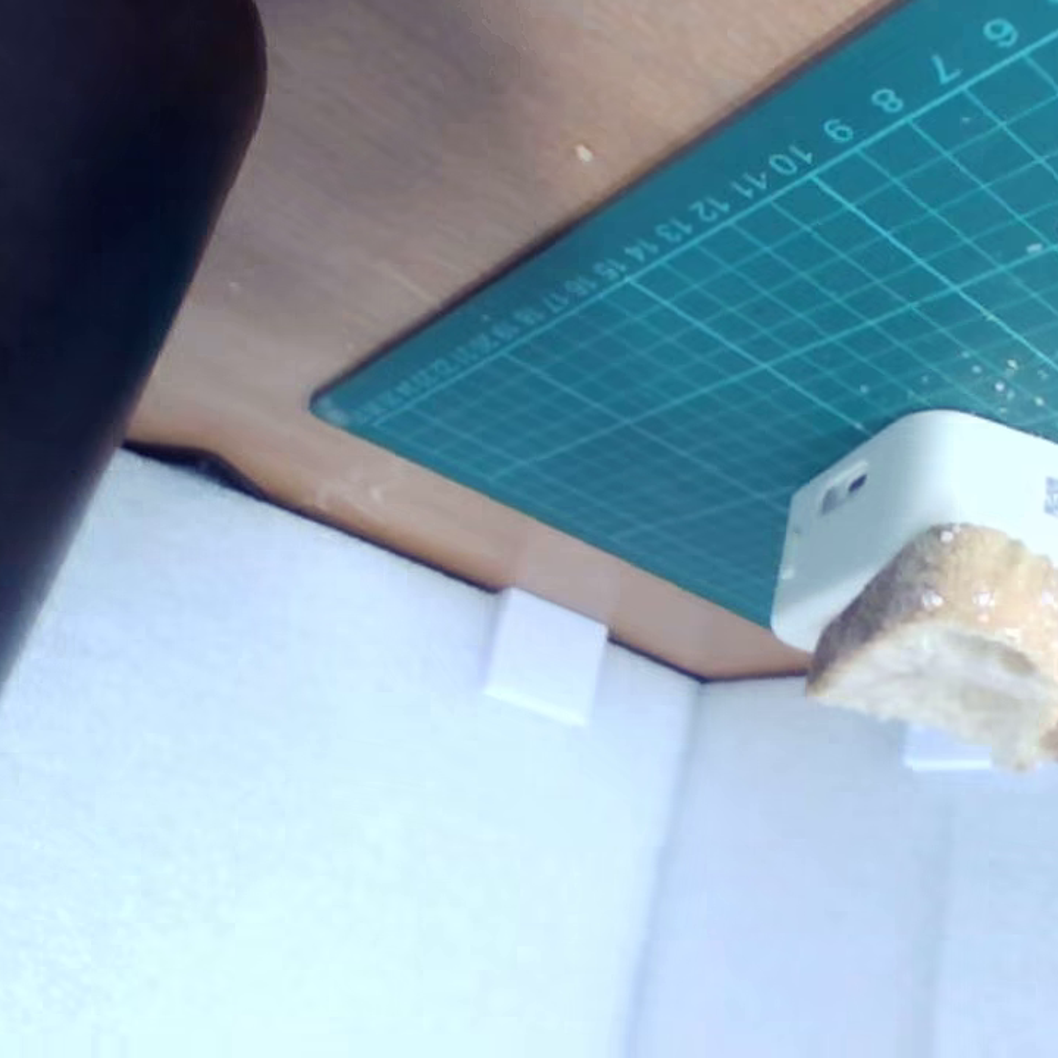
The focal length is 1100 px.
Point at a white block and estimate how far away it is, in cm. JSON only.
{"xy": [548, 641], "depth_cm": 65.7}
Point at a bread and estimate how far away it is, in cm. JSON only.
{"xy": [895, 663], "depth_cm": 35.2}
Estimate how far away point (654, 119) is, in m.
0.27
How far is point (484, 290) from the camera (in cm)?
35.4
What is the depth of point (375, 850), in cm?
58.8
